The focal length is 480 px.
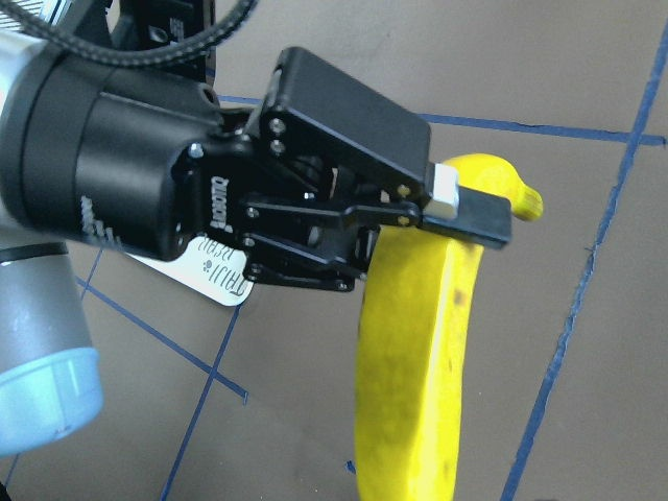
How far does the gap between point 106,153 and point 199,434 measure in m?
0.566

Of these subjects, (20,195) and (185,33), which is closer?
(20,195)

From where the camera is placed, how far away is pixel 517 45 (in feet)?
1.742

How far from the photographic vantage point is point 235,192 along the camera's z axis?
0.190 metres

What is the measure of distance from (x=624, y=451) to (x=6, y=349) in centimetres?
42.8

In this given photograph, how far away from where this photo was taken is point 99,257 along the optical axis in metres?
0.910

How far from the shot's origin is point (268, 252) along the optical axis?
21.7cm

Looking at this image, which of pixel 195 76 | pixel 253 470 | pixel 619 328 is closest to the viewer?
pixel 195 76

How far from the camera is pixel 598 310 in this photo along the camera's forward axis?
41.9 centimetres

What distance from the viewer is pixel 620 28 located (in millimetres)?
471

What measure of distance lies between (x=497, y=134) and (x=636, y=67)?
13.6 centimetres

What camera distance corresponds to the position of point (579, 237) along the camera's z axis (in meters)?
0.443

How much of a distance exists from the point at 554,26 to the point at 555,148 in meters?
0.142

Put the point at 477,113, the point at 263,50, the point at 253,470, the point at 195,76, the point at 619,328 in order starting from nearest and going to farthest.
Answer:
1. the point at 195,76
2. the point at 619,328
3. the point at 477,113
4. the point at 253,470
5. the point at 263,50

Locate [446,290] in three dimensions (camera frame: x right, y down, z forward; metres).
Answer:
(0.045, 0.017, 0.197)

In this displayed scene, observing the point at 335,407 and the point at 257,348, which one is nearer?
the point at 335,407

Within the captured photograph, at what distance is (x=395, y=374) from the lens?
0.204m

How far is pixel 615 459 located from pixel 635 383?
0.206 feet

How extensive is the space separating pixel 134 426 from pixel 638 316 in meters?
0.679

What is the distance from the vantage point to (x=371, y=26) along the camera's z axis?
2.187 feet

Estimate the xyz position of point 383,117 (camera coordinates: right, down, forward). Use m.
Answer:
(0.018, -0.050, 0.182)

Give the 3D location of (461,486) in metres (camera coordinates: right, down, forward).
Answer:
(0.117, 0.220, 0.445)

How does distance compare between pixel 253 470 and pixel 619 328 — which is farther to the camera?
pixel 253 470
